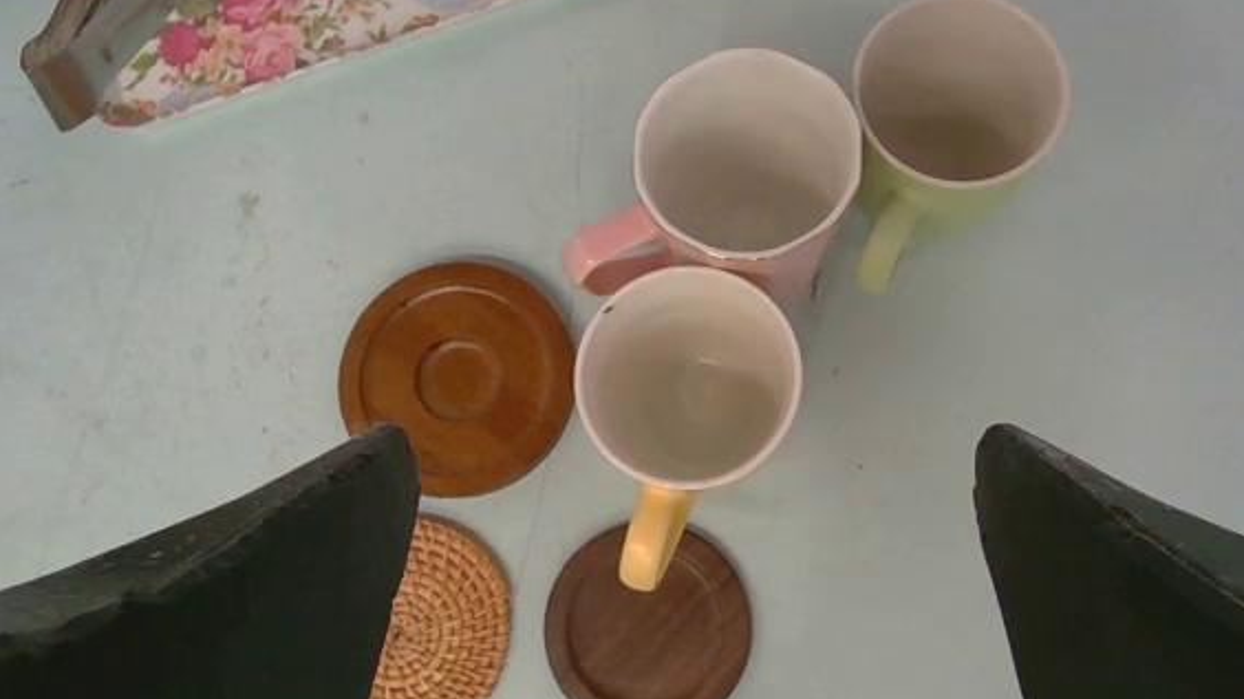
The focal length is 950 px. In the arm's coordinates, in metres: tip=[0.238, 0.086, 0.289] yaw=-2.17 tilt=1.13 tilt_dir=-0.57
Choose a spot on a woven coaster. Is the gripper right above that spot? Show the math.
Woven coaster: at (448, 629)
Going straight down, the gripper lands at: (735, 527)
Error right in the picture ~ -0.125 m
Error up in the picture ~ -0.043 m
Picture right, in the arm's axes = (cos(yaw), sin(yaw)) = (cos(-2.17), sin(-2.17)) = (-0.564, -0.826)
Picture up, in the arm's axes = (-sin(yaw), cos(yaw)) = (0.826, -0.564)
Move = error right * picture right + error up * picture up = -0.125 * (-0.564, -0.826) + (-0.043) * (0.826, -0.564) = (0.035, 0.128) m
Target = tip + move = (0.238, 0.086) + (0.035, 0.128) = (0.273, 0.214) m
Distance to move = sqrt(0.035**2 + 0.128**2) = 0.133 m
Lined up (within 0.02 m)? 0.133 >= 0.02, so no
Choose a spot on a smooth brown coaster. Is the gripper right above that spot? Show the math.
Smooth brown coaster: at (462, 351)
Going straight down, the gripper lands at: (735, 527)
Error right in the picture ~ -0.125 m
Error up in the picture ~ 0.080 m
Picture right, in the arm's axes = (cos(yaw), sin(yaw)) = (cos(-2.17), sin(-2.17)) = (-0.564, -0.826)
Picture up, in the arm's axes = (-sin(yaw), cos(yaw)) = (0.826, -0.564)
Move = error right * picture right + error up * picture up = -0.125 * (-0.564, -0.826) + 0.080 * (0.826, -0.564) = (0.137, 0.058) m
Target = tip + move = (0.238, 0.086) + (0.137, 0.058) = (0.375, 0.144) m
Distance to move = sqrt(0.137**2 + 0.058**2) = 0.149 m
Lined up (within 0.02 m)? 0.149 >= 0.02, so no
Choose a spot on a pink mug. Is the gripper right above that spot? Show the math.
Pink mug: at (746, 131)
Going straight down, the gripper lands at: (735, 527)
Error right in the picture ~ 0.008 m
Error up in the picture ~ 0.151 m
Picture right, in the arm's axes = (cos(yaw), sin(yaw)) = (cos(-2.17), sin(-2.17)) = (-0.564, -0.826)
Picture up, in the arm's axes = (-sin(yaw), cos(yaw)) = (0.826, -0.564)
Move = error right * picture right + error up * picture up = 0.008 * (-0.564, -0.826) + 0.151 * (0.826, -0.564) = (0.120, -0.092) m
Target = tip + move = (0.238, 0.086) + (0.120, -0.092) = (0.358, -0.006) m
Distance to move = sqrt(0.120**2 + (-0.092)**2) = 0.151 m
Lined up (within 0.02 m)? 0.151 >= 0.02, so no
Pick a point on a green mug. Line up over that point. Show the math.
Green mug: at (962, 76)
Going straight down, the gripper lands at: (735, 527)
Error right in the picture ~ 0.098 m
Error up in the picture ~ 0.178 m
Picture right, in the arm's axes = (cos(yaw), sin(yaw)) = (cos(-2.17), sin(-2.17)) = (-0.564, -0.826)
Picture up, in the arm's axes = (-sin(yaw), cos(yaw)) = (0.826, -0.564)
Move = error right * picture right + error up * picture up = 0.098 * (-0.564, -0.826) + 0.178 * (0.826, -0.564) = (0.092, -0.181) m
Target = tip + move = (0.238, 0.086) + (0.092, -0.181) = (0.330, -0.095) m
Distance to move = sqrt(0.092**2 + (-0.181)**2) = 0.203 m
Lined up to begin with (within 0.02 m)? 0.203 >= 0.02, so no
